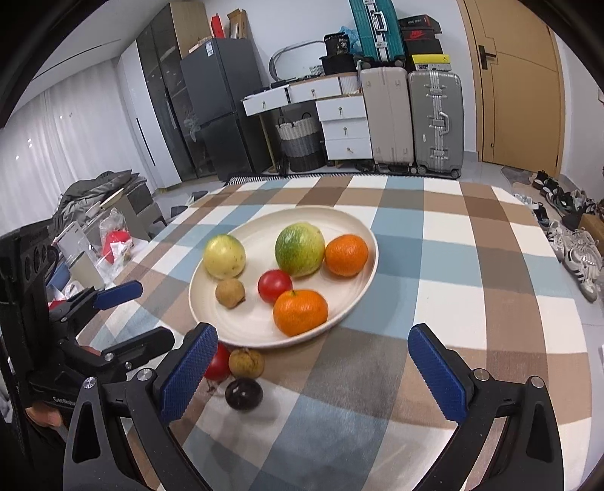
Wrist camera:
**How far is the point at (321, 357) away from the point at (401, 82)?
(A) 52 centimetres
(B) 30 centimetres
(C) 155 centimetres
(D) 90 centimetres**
C

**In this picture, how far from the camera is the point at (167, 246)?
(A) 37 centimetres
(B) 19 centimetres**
A

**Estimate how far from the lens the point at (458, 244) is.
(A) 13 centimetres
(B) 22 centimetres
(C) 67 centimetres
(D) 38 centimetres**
B

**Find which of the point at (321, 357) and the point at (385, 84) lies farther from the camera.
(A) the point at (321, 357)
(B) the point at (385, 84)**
B

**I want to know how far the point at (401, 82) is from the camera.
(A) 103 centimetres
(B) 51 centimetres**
A

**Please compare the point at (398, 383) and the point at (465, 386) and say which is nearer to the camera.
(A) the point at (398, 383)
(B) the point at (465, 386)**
B

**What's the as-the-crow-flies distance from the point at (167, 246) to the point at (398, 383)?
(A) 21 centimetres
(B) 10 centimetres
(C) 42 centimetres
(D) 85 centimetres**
C

